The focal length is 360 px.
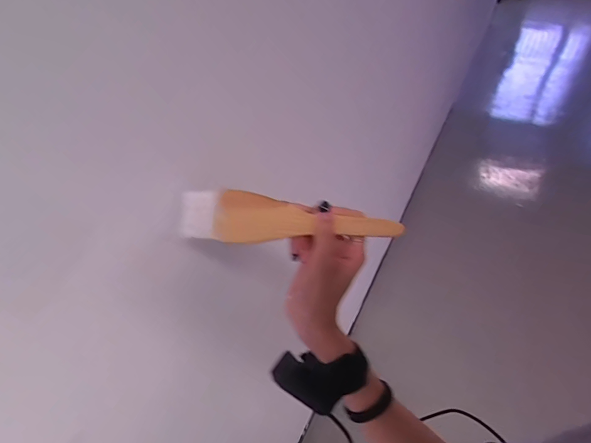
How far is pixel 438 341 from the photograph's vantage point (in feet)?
5.46

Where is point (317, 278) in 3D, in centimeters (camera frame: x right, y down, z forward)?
(2.1, 5.3, 33.7)

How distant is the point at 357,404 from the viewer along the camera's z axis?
0.36 m

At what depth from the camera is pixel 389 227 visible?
0.34m

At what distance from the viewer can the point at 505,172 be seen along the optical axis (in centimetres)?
241.8

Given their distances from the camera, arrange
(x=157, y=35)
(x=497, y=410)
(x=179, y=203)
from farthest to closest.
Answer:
(x=497, y=410) → (x=157, y=35) → (x=179, y=203)

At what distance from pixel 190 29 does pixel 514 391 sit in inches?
74.74

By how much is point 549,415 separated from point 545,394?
87 mm

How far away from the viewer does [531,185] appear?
2.28 m

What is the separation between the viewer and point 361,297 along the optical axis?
1662 millimetres

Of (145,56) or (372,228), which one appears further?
(145,56)

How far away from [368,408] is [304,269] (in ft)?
0.50

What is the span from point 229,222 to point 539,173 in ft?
8.74

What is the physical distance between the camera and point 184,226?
1.104 ft

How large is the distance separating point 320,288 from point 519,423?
70.51 inches

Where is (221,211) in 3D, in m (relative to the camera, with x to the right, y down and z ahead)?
(-0.067, -0.009, 0.333)

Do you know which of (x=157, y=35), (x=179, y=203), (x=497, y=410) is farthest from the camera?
(x=497, y=410)

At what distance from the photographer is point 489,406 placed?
1621 millimetres

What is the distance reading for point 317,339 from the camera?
0.34 metres

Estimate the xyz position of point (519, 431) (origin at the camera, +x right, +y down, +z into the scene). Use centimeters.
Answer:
(96.7, 90.8, 157.6)

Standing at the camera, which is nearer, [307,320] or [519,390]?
[307,320]

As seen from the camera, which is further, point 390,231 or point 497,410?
point 497,410

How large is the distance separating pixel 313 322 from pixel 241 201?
0.13 meters
